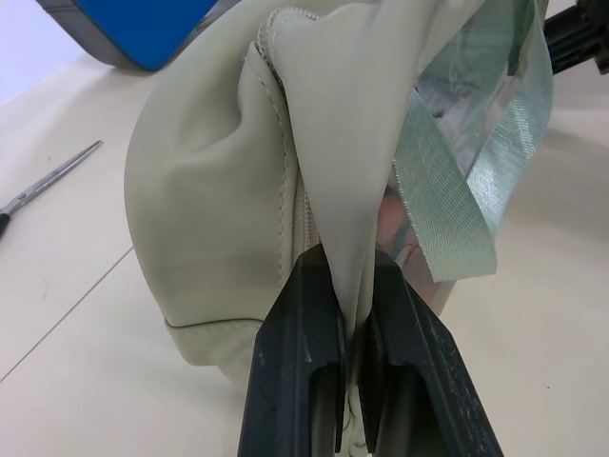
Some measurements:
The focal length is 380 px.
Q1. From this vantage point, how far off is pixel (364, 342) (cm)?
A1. 6.6

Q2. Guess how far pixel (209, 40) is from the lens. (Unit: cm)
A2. 10.1

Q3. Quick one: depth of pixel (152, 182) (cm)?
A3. 9.5

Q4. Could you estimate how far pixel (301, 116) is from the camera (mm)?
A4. 72

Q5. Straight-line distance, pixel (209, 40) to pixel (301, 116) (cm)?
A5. 4.8

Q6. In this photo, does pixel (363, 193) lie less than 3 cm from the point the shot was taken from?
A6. no

